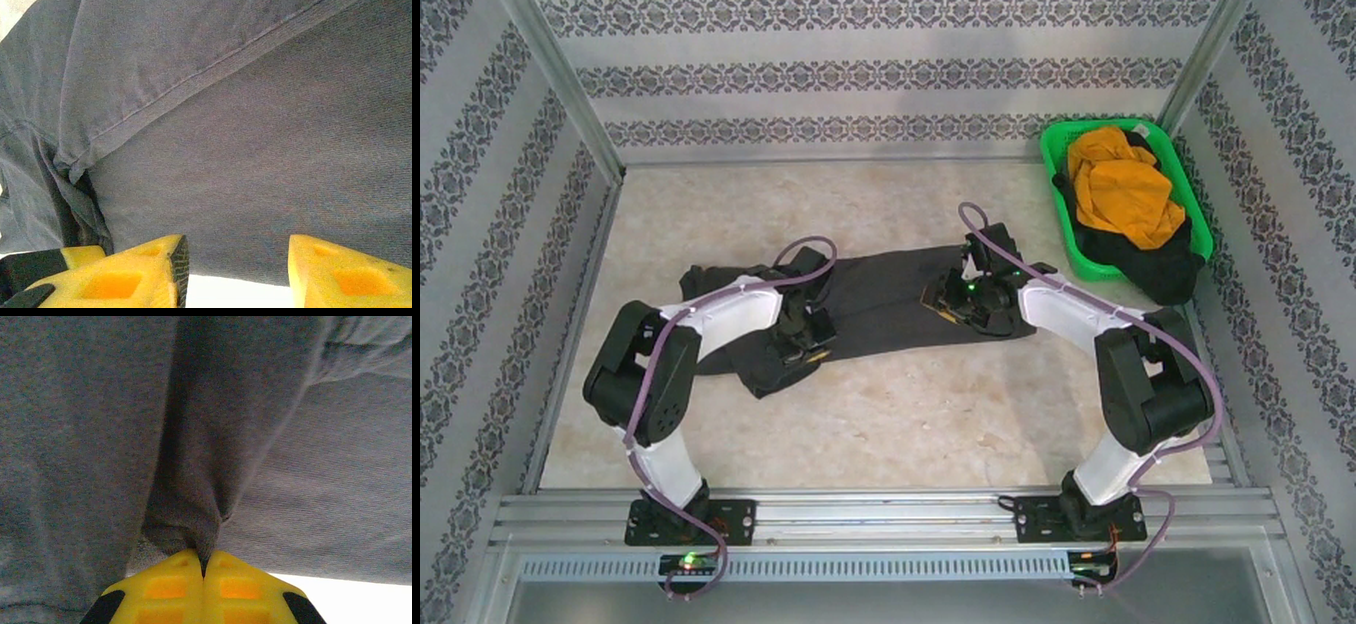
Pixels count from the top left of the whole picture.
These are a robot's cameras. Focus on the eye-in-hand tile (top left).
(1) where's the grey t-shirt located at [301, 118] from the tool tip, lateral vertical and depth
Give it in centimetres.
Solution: right by 3, then up by 1, then forward by 7
